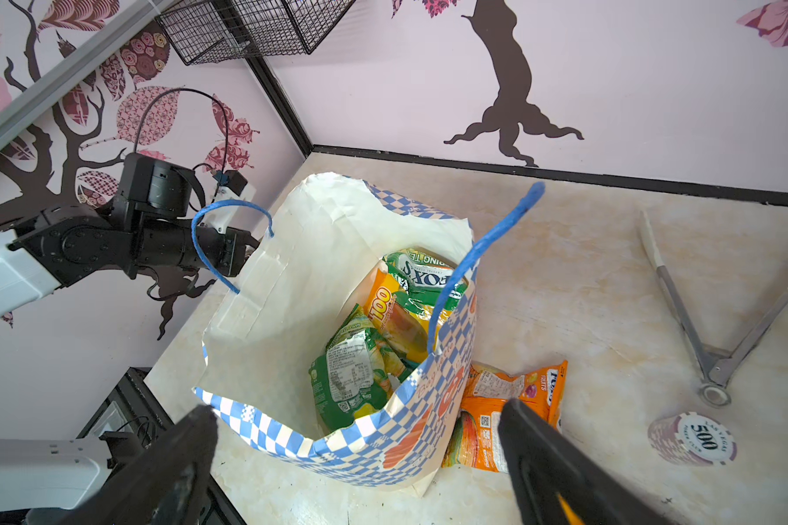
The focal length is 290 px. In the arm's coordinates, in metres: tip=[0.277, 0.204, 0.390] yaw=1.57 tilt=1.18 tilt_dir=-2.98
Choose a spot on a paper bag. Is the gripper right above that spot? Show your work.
Paper bag: at (267, 282)
Going straight down, the gripper lands at: (467, 487)
Error right in the picture: about -0.178 m
Error up in the picture: about 0.180 m
Picture right, in the arm's axes = (cos(yaw), sin(yaw)) = (cos(1.57), sin(1.57)) = (0.001, 1.000)
Picture up, in the arm's axes = (-sin(yaw), cos(yaw)) = (-1.000, 0.001)
Move = error right * picture right + error up * picture up = -0.178 * (0.001, 1.000) + 0.180 * (-1.000, 0.001) = (-0.180, -0.178) m
New position = tip + move = (0.277, 0.204) + (-0.180, -0.178) = (0.097, 0.026) m
Distance to move = sqrt((-0.180)^2 + (-0.178)^2) = 0.253 m
Lined up (within 0.02 m)? 0.253 >= 0.02, so no
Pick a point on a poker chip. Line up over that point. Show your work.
Poker chip: at (693, 438)
Going straight down, the gripper lands at: (467, 487)
Error right in the picture: about 0.216 m
Error up in the picture: about 0.029 m
Picture right, in the arm's axes = (cos(yaw), sin(yaw)) = (cos(1.57), sin(1.57)) = (0.001, 1.000)
Picture up, in the arm's axes = (-sin(yaw), cos(yaw)) = (-1.000, 0.001)
Move = error right * picture right + error up * picture up = 0.216 * (0.001, 1.000) + 0.029 * (-1.000, 0.001) = (-0.029, 0.216) m
New position = tip + move = (0.277, 0.204) + (-0.029, 0.216) = (0.248, 0.420) m
Distance to move = sqrt((-0.029)^2 + 0.216^2) = 0.218 m
Already lined up (within 0.02 m)? 0.218 >= 0.02, so no
